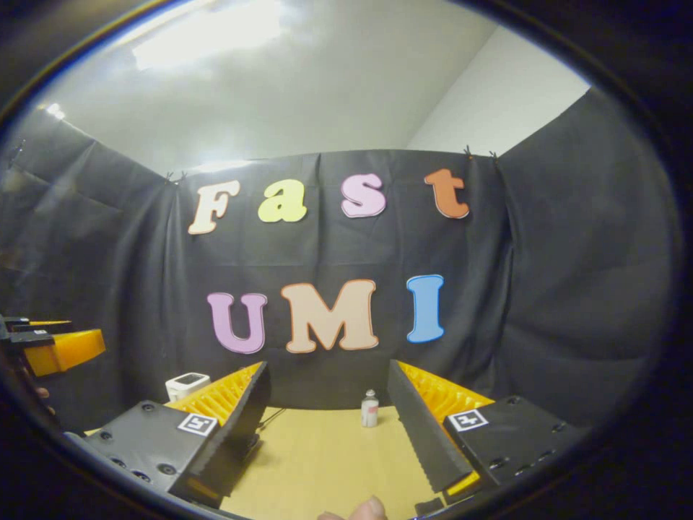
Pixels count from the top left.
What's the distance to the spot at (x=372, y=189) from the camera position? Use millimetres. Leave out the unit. 966
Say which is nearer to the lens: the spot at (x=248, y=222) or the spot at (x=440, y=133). spot at (x=248, y=222)
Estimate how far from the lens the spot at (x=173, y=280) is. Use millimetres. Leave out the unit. 794
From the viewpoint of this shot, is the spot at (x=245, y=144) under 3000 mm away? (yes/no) yes
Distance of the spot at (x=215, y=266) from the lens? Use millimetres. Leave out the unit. 839
